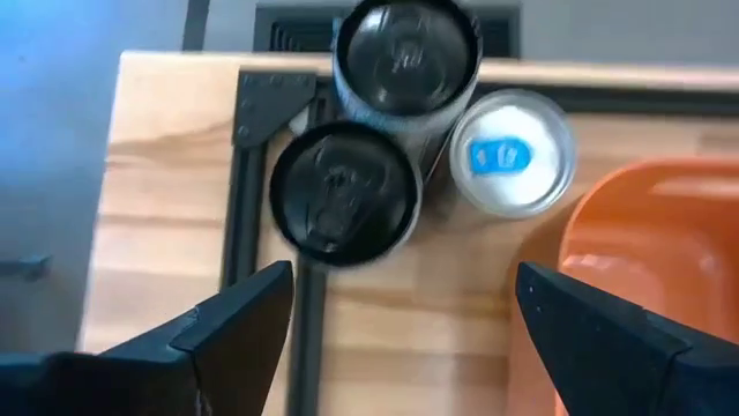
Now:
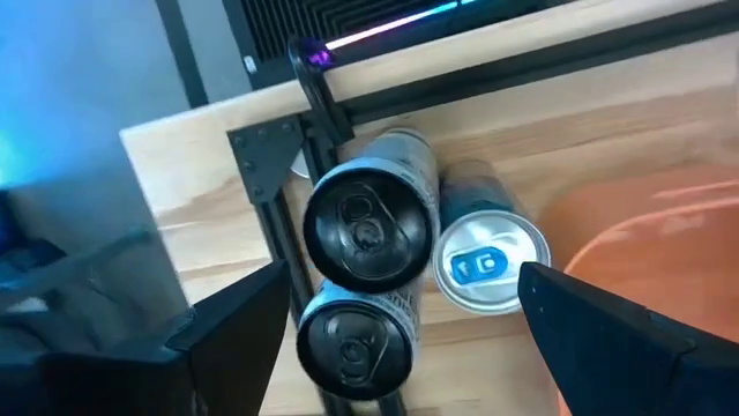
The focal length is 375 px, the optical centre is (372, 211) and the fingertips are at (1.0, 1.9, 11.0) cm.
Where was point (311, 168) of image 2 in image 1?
[309, 126]
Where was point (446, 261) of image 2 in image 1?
[463, 147]
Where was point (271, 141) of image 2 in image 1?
[281, 88]
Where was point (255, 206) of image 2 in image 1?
[235, 149]
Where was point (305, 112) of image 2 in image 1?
[324, 76]
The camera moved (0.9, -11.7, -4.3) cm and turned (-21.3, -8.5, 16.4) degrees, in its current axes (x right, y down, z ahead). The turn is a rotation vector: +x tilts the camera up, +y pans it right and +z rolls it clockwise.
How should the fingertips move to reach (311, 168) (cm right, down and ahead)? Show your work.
Same point in image 1: (309, 126)
Lens distortion: small
Without the rotation = (309, 126) rotated by (21.3, 8.5, -16.4) degrees = (313, -19)
Parallax in y = -19 − 168 = -187 px
Pixels from centre = -19 − 211 = -230 px
Depth = (focal length × move down − pixels from centre × move ahead) / parallax = (375 × (-11.7) − (-230) × (-4.3)) / (-187) = (-4387.5 − 989) / (-187) = -5376.5 / (-187) = 28.8 cm
Right of the camera = (x − centre x) × depth / focal length = (311 − 372) × 28.8 / 375 = -4.7 cm
Down from the camera = (y − centre y) × depth / focal length = (168 − 211) × 28.8 / 375 = -3.3 cm
Offset = (right, down, depth) − fingertips = (-4.7, -3.3, 28.8) − (1.0, 1.9, 11.0) = (-5.7, -5.2, 17.8) cm
Between the fingers? no
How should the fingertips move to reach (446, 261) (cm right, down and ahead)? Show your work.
Same point in image 1: (463, 147)
Lens distortion: small
Without the rotation = (463, 147) rotated by (21.3, 8.5, -16.4) degrees = (496, -60)
Parallax in y = -60 − 261 = -321 px
Pixels from centre = -60 − 211 = -271 px
Depth = (focal length × move down − pixels from centre × move ahead) / parallax = (375 × (-11.7) − (-271) × (-4.3)) / (-321) = (-4387.5 − 1165.3) / (-321) = -5552.8 / (-321) = 17.3 cm
Right of the camera = (x − centre x) × depth / focal length = (446 − 372) × 17.3 / 375 = 3.4 cm
Down from the camera = (y − centre y) × depth / focal length = (261 − 211) × 17.3 / 375 = 2.3 cm
Offset = (right, down, depth) − fingertips = (3.4, 2.3, 17.3) − (1.0, 1.9, 11.0) = (2.4, 0.4, 6.3) cm
Between the fingers? no
